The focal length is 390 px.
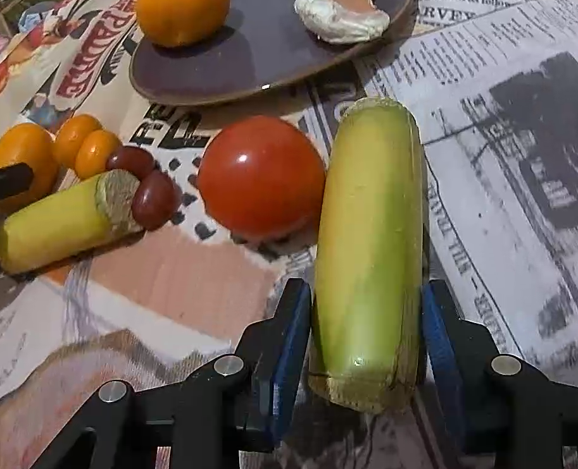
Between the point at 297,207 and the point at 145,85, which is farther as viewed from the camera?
the point at 145,85

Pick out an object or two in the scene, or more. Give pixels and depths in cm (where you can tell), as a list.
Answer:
- tomato (261,177): 13.4 cm
- corn cob (371,247): 11.2 cm
- brown plate (273,76)

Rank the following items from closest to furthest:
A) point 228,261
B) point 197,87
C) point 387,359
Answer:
point 387,359 → point 228,261 → point 197,87

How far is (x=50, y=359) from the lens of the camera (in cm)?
16.6

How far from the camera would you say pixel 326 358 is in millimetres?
106

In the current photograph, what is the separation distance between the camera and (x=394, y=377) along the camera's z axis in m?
0.099

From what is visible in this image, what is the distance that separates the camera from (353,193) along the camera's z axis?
0.122m

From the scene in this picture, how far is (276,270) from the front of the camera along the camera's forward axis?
15.6cm

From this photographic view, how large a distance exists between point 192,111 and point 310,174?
4.56 inches

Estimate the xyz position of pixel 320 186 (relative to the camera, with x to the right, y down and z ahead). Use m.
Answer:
(0.011, -0.018, 0.143)

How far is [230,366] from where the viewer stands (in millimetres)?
83

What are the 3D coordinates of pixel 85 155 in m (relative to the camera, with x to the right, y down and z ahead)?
(-0.120, -0.042, 0.203)

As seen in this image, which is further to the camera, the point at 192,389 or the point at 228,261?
the point at 228,261

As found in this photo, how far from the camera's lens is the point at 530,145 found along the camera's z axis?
141mm

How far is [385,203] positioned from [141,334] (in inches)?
4.52

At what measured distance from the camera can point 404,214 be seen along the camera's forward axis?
0.117 m

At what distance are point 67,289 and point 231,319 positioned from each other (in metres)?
0.104

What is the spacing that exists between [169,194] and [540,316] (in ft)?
0.547
